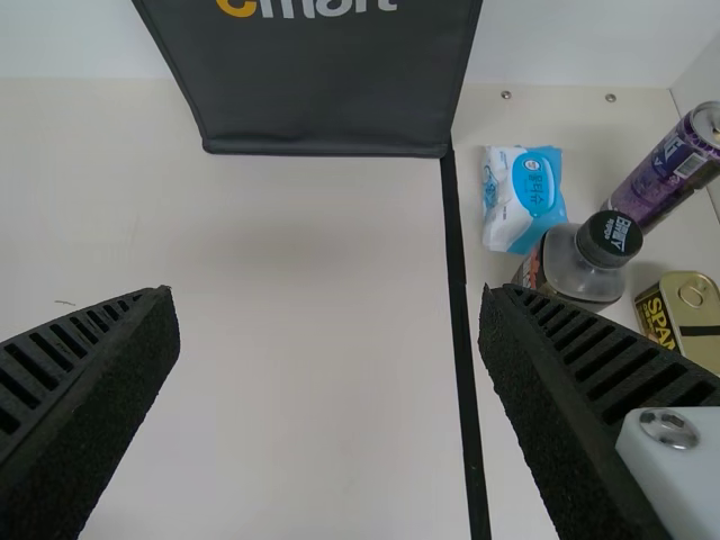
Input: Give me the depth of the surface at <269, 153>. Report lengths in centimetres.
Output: 54.2
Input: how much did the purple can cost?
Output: can't tell from the photo
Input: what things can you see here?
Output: a dark bag, a blue and white pack, a purple can, a bottle with a black cap, a spam tin and gripper fingers
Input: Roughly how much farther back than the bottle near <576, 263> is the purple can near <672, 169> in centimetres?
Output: 7.2
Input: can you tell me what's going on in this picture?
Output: a gripper with two black padded fingers is over a white surface, with a few groceries on the right past a black line and a dark emart bag at the top.
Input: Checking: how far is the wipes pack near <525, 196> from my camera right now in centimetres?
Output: 45.9
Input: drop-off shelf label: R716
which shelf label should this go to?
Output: it should go to the shelf labelled R716.
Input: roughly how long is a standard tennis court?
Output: about 24 metres
